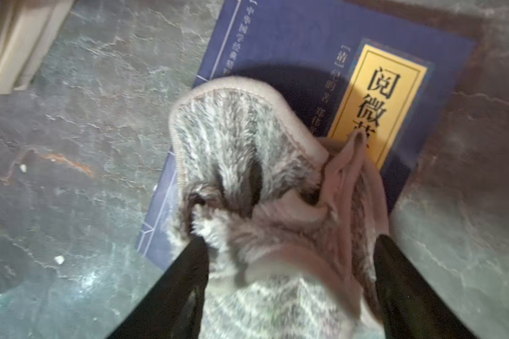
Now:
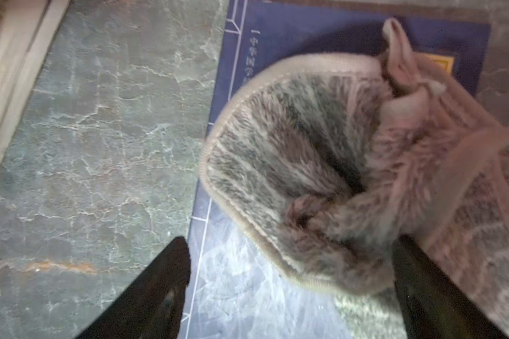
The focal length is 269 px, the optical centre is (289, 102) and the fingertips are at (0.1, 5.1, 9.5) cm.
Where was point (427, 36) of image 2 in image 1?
[411, 42]
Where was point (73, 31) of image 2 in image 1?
out of view
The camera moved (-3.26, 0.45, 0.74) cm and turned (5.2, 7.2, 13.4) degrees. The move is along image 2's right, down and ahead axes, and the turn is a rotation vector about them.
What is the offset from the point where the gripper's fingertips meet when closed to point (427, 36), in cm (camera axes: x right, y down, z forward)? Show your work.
Match in image 1: (411, 42)
Lens distortion: small
Without the rotation = (411, 42) rotated by (-5.2, -7.2, -13.4) degrees = (358, 48)
Disparity in x = 358 - 427 = -69 px
Pixels from centre = 358 - 289 = 69 px
Depth = (focal length × move right - pixels from centre × move ahead) / disparity = (269 × (-3.26) - 69 × 0.74) / (-69) = (-876.94 - 51.06) / (-69) = -928 / (-69) = 13.4 cm
Right of the camera ≈ 6.9 cm
Down from the camera ≈ -3.1 cm
Offset = (right, down, depth) - fingertips = (6.9, -3.1, 13.4) - (0.1, 5.1, 9.5) = (6.8, -8.2, 3.9) cm
Would closing now pinch that exact spot? no
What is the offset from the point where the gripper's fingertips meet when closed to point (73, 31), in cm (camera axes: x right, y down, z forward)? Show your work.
Match in image 1: out of view, so can't triangulate
Depth by eye ≈ 18.6 cm
Right of the camera ≈ -15.0 cm
Down from the camera ≈ -4.6 cm
Offset = (right, down, depth) - fingertips = (-15.0, -4.6, 18.6) - (0.1, 5.1, 9.5) = (-15.1, -9.7, 9.1) cm
Would closing now pinch that exact spot? no
